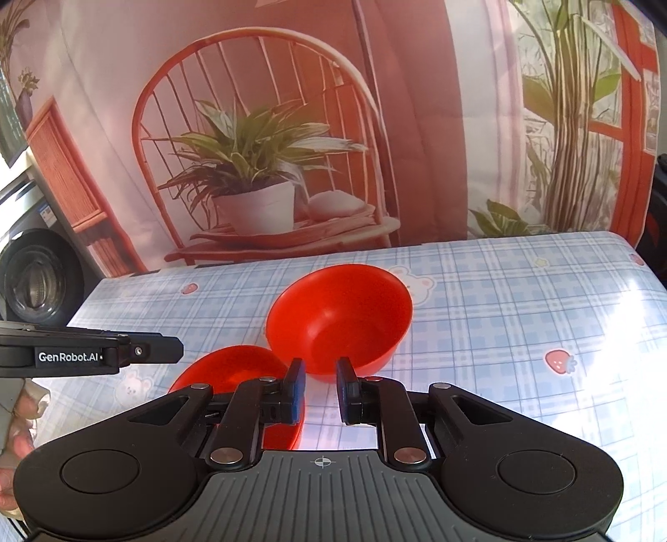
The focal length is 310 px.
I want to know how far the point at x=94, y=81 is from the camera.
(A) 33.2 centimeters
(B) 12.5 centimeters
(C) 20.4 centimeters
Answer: A
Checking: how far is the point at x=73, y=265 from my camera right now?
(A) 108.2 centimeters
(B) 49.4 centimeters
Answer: A
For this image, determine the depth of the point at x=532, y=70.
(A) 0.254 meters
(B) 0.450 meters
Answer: A
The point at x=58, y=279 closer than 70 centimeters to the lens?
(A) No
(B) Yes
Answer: A
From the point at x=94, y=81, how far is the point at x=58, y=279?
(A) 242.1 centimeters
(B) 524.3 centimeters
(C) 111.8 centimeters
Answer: C
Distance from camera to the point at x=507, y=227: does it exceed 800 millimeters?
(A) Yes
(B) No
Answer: B
